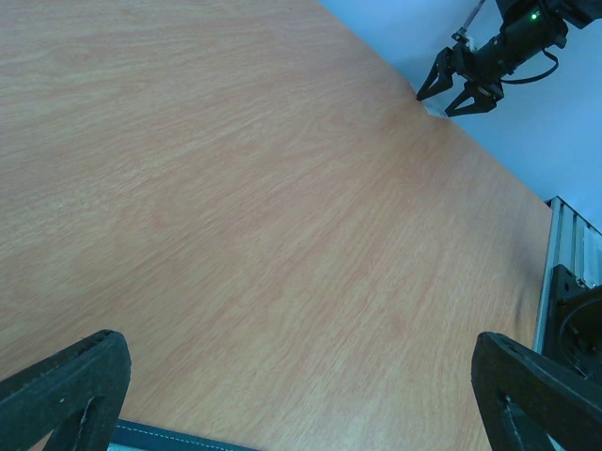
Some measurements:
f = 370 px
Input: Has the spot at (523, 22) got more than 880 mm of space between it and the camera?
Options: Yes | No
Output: No
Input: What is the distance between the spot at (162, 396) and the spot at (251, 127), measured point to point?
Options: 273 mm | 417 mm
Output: 273 mm
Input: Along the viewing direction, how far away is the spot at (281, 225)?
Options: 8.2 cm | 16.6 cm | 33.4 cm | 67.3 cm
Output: 33.4 cm
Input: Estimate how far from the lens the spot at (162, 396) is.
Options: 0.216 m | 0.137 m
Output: 0.216 m
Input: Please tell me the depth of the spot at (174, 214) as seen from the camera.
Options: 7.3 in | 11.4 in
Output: 11.4 in
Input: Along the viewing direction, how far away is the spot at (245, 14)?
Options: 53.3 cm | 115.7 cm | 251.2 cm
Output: 53.3 cm
